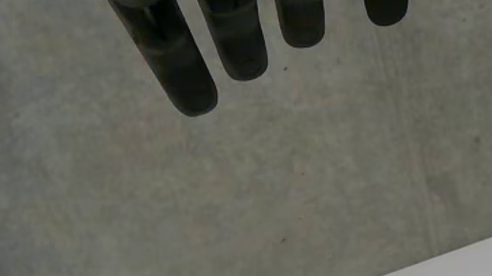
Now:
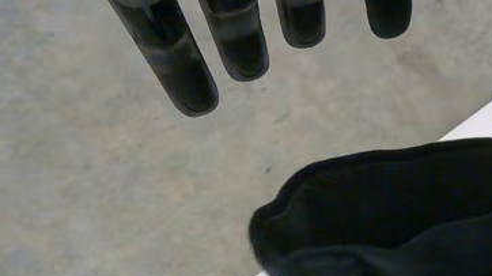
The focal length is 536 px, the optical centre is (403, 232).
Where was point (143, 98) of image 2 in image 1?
[198, 153]
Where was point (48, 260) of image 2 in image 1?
[69, 262]
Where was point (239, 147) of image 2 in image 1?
[266, 215]
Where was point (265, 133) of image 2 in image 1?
[291, 209]
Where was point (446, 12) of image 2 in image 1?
[479, 152]
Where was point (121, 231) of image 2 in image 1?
[140, 256]
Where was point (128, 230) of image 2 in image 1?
[146, 256]
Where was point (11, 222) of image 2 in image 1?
[50, 223]
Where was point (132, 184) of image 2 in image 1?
[164, 220]
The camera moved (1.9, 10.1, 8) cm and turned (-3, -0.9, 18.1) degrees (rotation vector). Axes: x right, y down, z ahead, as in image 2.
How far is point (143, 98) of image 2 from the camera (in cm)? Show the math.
Same point in image 1: (198, 153)
Lens distortion: small
Without the rotation = (198, 153) rotated by (3, 0.9, -18.1) degrees = (188, 192)
Parallax in y = 192 - 98 = 94 px
Pixels from centre = 192 - 232 = -40 px
Depth = (focal length × move down - pixels from centre × move ahead) / parallax = (536 × 10.1 - (-40) × 8) / 94 = (5413.6 - (-320)) / 94 = 5733.6 / 94 = 61.0 cm
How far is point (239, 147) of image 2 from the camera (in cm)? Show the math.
Same point in image 1: (266, 215)
Lens distortion: small
Without the rotation = (266, 215) rotated by (3, 0.9, -18.1) degrees = (272, 229)
Parallax in y = 229 - 147 = 82 px
Pixels from centre = 229 - 232 = -3 px
Depth = (focal length × move down - pixels from centre × move ahead) / parallax = (536 × 10.1 - (-3) × 8) / 82 = (5413.6 - (-24)) / 82 = 5437.6 / 82 = 66.3 cm
